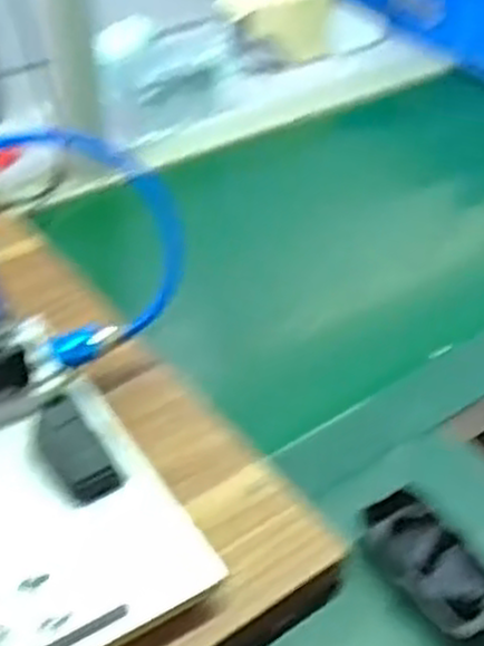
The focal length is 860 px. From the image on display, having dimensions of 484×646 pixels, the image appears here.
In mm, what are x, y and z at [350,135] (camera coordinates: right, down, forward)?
(153, -261, 1219)

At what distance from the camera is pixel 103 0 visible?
116.0cm

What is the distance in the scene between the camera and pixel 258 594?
51.4 centimetres

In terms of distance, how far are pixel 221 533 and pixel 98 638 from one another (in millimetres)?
101

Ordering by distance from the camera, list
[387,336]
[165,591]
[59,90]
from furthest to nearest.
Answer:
[387,336]
[59,90]
[165,591]

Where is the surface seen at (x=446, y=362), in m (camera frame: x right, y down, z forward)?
(0.174, 0.033, 0.721)

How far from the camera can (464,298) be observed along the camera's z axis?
132.4 centimetres

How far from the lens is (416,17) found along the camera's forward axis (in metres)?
1.19

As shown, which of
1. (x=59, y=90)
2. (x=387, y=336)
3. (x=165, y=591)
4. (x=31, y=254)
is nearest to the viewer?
(x=165, y=591)

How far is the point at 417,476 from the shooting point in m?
0.62

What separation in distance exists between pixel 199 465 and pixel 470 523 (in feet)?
0.63

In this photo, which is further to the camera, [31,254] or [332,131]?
[332,131]

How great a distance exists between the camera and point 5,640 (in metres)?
0.45

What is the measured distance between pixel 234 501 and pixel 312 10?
76.2 centimetres

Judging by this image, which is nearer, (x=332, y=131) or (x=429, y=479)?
(x=429, y=479)

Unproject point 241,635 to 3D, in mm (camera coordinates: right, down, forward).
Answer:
(0, 193, 525)

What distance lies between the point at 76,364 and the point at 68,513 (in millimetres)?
121

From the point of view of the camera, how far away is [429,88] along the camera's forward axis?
1.15 metres

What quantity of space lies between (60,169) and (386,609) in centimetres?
57.8

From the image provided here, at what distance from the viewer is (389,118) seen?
1.19 m

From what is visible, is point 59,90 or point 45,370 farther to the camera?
point 59,90

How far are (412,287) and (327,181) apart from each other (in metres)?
0.21

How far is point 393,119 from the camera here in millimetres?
1192
